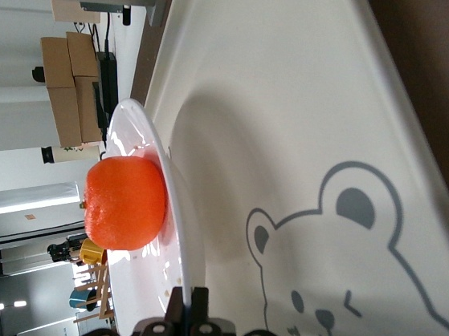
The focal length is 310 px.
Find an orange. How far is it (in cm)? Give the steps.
Location: (125, 188)
Edges: (125, 156), (125, 249)
Size in the image = 249 - 156 = 93 px
Actual size: about 6.8 cm
Distance = focal length * actual size / size in the image = 310 * 6.8 / 93 = 22.7 cm
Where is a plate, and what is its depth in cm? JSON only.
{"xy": [144, 273], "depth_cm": 29.0}
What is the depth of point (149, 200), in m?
0.222
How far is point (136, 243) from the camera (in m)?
0.231
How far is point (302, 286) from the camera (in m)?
0.143
